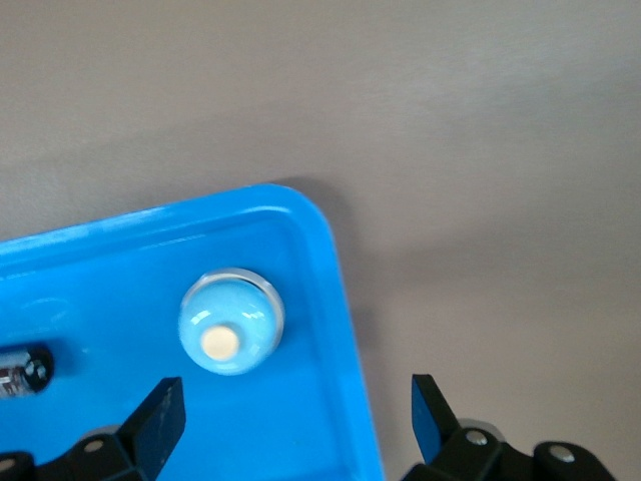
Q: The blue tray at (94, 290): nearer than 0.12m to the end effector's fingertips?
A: No.
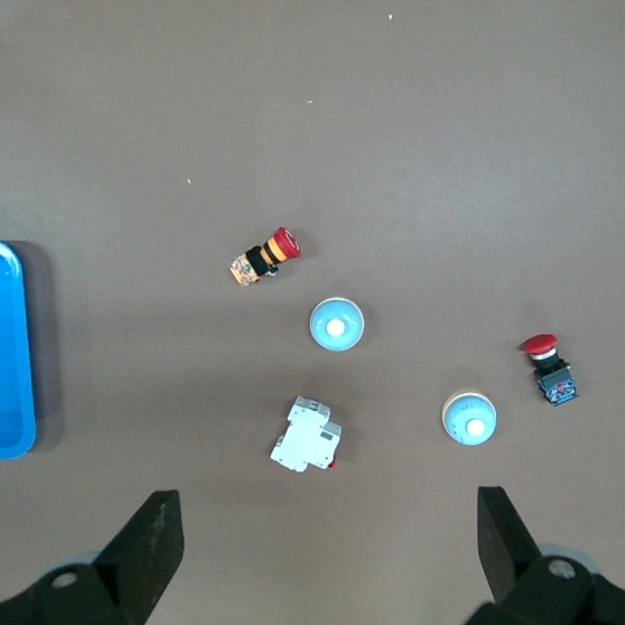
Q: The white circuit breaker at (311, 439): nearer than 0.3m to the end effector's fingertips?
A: No.
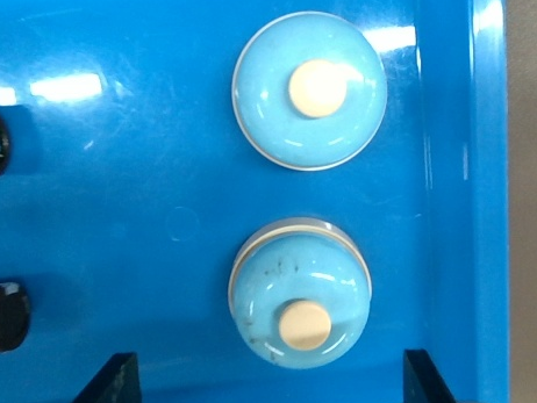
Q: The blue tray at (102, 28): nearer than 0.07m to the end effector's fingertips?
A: No.
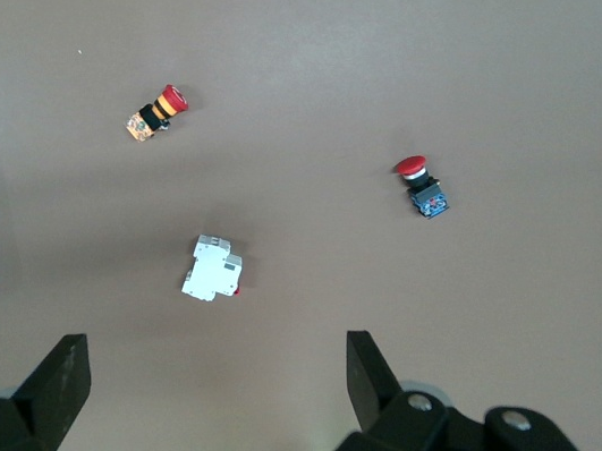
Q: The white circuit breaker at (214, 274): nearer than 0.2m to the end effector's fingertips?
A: No.
